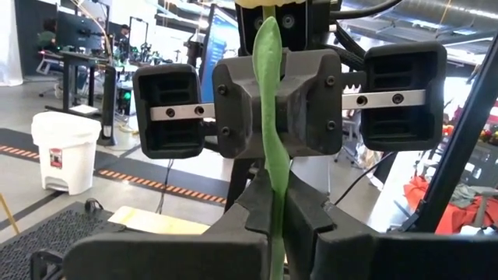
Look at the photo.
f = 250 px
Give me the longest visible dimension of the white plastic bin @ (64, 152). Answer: It's 638 mm long.
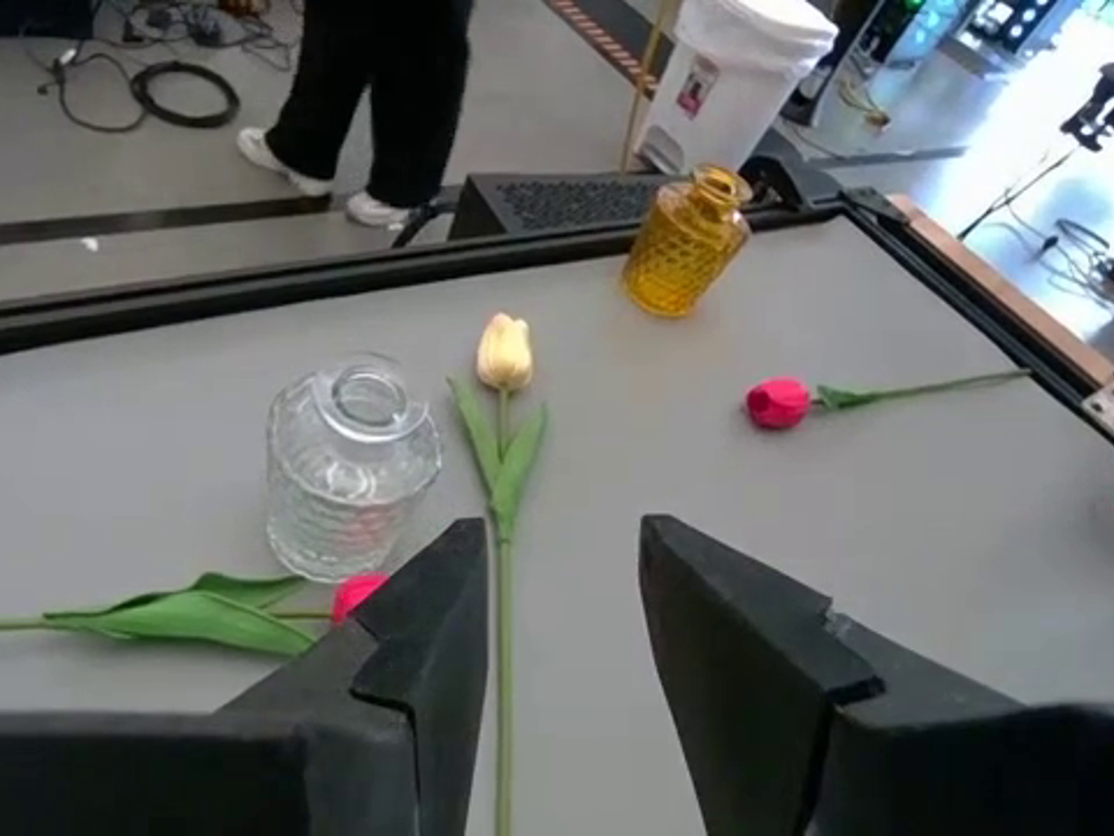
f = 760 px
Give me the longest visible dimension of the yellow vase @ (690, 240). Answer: It's 111 mm long.
